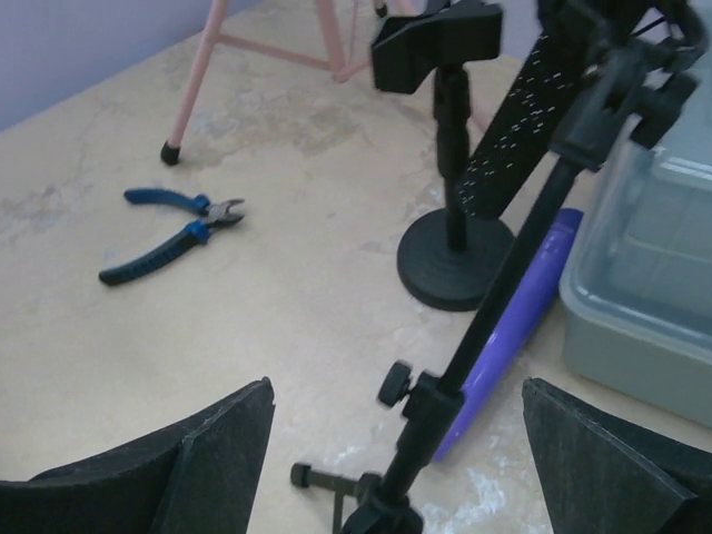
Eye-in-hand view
The blue-handled pliers within 30 cm of the fingers' ends?
[1] Yes [2] No

2

